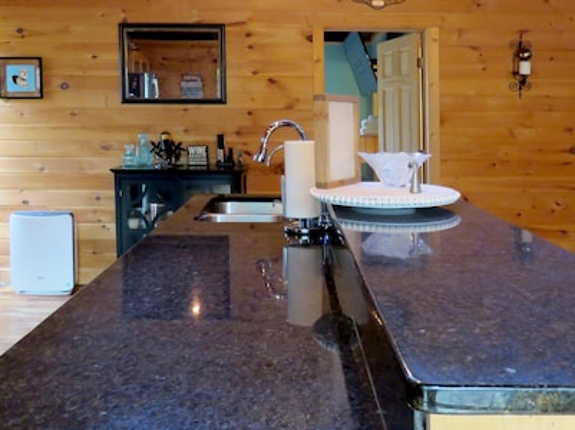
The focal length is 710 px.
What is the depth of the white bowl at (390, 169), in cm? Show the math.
Opposite edges: (359, 156), (430, 156)
Physical size: about 19.5 cm
Size in pixels = 430 - 359 = 71 px
Depth = focal length * physical size / size in pixels = 710 * 19.5 / 71 = 195.0 cm
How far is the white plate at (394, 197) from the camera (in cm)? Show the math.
Opposite edges: (311, 195), (461, 195)
Physical size: about 36.9 cm
Size in pixels = 461 - 311 = 150 px
Depth = focal length * physical size / size in pixels = 710 * 36.9 / 150 = 174.7 cm
